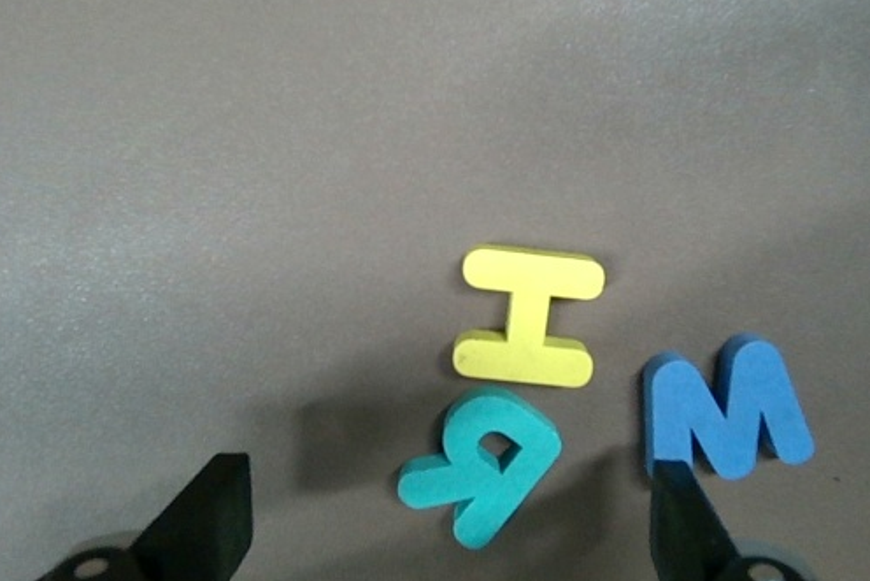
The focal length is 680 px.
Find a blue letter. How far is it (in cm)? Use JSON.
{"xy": [756, 394], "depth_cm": 15.7}
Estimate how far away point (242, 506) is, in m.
0.146
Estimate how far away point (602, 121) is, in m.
0.158
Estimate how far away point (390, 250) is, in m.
0.158
